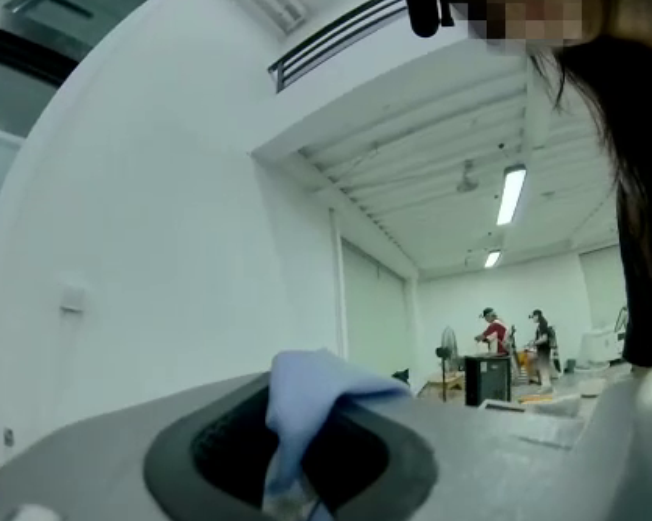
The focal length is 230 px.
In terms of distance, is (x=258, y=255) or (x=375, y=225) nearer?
(x=258, y=255)

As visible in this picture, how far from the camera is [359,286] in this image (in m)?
3.071

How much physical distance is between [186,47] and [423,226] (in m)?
3.490

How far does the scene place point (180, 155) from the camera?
1017mm

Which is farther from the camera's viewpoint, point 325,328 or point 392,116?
point 325,328

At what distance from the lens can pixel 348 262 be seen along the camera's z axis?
2.919 meters

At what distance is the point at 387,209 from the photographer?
2.934 meters

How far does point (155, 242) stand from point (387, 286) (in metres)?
3.863

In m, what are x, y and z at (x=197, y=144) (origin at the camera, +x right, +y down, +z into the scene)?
(-0.708, -0.675, 1.123)

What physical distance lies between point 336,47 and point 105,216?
2.049 metres

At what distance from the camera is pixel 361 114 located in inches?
51.86

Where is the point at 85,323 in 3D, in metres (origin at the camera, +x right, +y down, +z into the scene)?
(-0.833, 0.233, 0.549)

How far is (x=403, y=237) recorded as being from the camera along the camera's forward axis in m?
3.882

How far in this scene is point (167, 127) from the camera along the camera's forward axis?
3.151 feet

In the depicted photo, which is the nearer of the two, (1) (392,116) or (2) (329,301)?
(1) (392,116)

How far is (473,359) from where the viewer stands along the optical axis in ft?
8.201

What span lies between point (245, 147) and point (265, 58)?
1.436 m

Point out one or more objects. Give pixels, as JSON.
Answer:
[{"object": "cloth", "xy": [303, 404]}]
